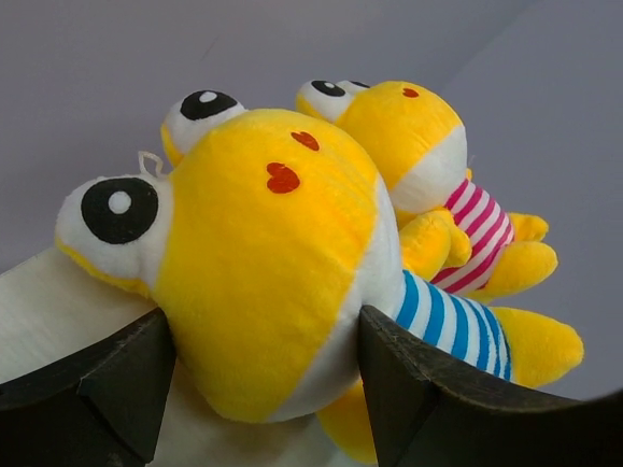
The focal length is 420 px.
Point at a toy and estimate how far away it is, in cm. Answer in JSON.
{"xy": [260, 246], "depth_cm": 12.1}
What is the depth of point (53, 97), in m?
0.287
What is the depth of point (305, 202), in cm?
12.3
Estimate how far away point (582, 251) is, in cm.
66.7
